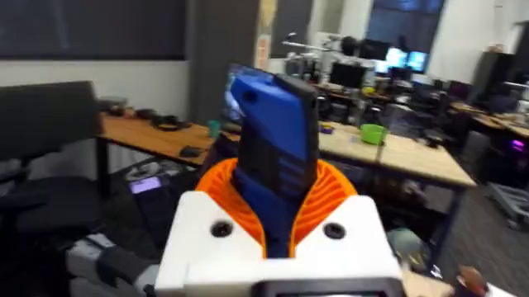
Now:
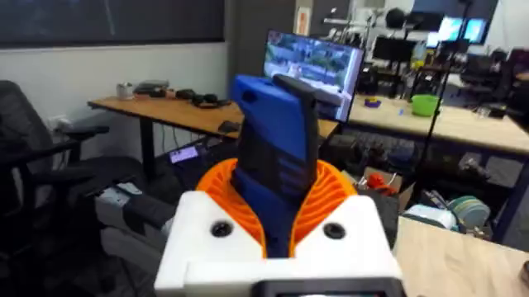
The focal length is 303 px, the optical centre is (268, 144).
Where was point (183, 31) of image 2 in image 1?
[144, 49]
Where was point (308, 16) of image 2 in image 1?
[268, 42]
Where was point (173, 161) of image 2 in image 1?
[134, 191]
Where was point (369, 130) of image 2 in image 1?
[324, 157]
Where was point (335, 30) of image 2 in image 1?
[294, 54]
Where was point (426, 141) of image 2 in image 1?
[373, 169]
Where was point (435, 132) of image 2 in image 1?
[382, 159]
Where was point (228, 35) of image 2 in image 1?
[190, 53]
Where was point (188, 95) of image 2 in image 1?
[147, 115]
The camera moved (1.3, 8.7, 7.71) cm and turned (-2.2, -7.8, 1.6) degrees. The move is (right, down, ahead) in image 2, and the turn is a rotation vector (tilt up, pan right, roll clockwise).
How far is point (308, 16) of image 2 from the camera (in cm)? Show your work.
Match in image 1: (268, 42)
Lens distortion: small
Without the rotation = (268, 42) rotated by (2.2, 7.8, -1.6) degrees = (307, 27)
Shift in y = 27 - 16 = 11 px
Pixels from centre = 27 - 144 = -117 px
Depth = (focal length * move down - pixels from centre * move ahead) / shift = (303 * 8.7 - (-117) * 7.71) / 11 = (2636.1 - (-902.07)) / 11 = 3538.17 / 11 = 321.7 cm
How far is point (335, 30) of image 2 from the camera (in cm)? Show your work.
Match in image 1: (294, 54)
Lens distortion: small
Without the rotation = (294, 54) rotated by (2.2, 7.8, -1.6) degrees = (334, 38)
Shift in y = 38 - 30 = 8 px, too small to triangulate
Depth ~ 581.7 cm
